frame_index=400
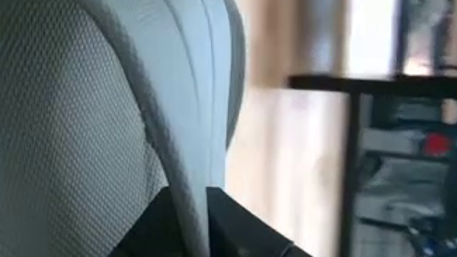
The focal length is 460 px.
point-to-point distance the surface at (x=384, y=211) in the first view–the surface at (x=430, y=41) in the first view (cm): 125
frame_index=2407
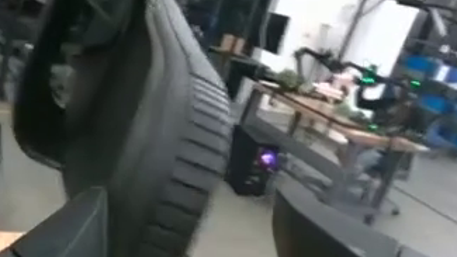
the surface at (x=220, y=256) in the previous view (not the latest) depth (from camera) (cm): 8
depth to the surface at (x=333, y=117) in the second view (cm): 364
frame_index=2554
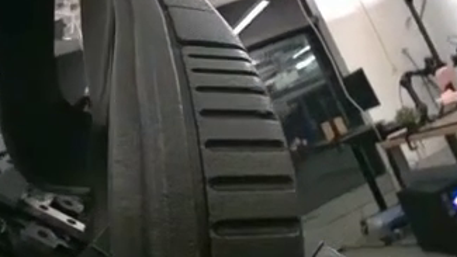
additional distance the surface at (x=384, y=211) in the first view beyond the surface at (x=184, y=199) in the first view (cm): 344
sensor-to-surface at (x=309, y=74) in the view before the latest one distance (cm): 416
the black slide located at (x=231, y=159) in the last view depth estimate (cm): 7
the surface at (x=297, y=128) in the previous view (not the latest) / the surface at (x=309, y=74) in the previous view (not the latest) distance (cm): 49
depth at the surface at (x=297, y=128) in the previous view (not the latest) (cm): 410
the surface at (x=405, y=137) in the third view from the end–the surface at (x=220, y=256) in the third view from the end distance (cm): 358
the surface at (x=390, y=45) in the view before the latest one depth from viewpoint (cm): 443
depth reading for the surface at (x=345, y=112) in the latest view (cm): 454
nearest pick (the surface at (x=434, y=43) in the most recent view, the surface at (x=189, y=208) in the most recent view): surface at (x=189, y=208) in the most recent view
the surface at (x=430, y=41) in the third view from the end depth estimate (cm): 303
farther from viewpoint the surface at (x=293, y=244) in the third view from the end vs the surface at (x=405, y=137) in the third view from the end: surface at (x=405, y=137) in the third view from the end
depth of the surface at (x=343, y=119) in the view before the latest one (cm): 365
